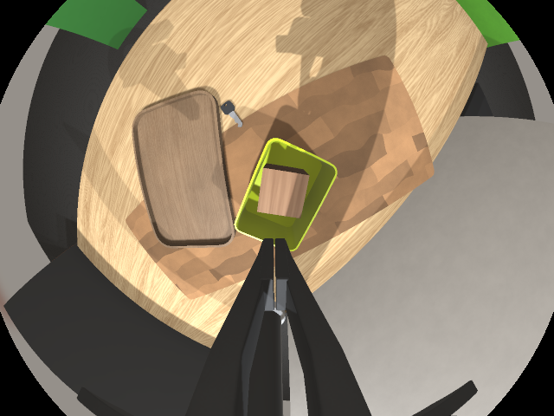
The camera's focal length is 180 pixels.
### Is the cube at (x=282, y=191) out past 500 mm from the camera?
no

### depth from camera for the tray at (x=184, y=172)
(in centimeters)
~26.5 cm

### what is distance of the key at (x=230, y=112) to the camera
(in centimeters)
~23.5 cm

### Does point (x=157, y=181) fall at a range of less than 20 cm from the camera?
no

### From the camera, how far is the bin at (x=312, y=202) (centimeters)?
~23.9 cm

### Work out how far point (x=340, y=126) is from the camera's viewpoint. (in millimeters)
~244 mm

